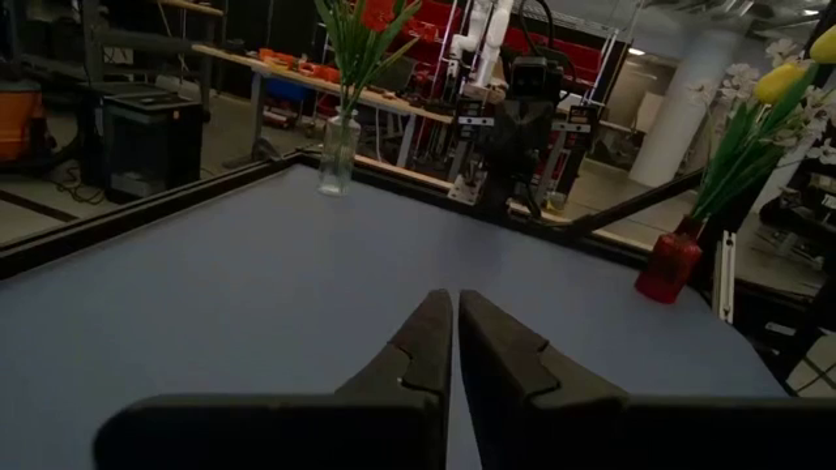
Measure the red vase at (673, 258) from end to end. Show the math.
Physical size: about 10.7 cm
Opposite edges: (652, 299), (687, 232)
Apparent size = sqrt((687 - 652)^2 + (299 - 232)^2) = 76 px
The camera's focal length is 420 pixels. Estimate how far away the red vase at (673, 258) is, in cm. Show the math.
Depth = focal length * physical size / apparent size = 420 * 10.7 / 76 = 59.1 cm
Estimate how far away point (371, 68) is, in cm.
57.2
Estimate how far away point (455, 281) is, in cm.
50.8
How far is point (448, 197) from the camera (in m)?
0.750
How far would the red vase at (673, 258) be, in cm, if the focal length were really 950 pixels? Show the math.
Depth = focal length * physical size / apparent size = 950 * 10.7 / 76 = 133.8 cm
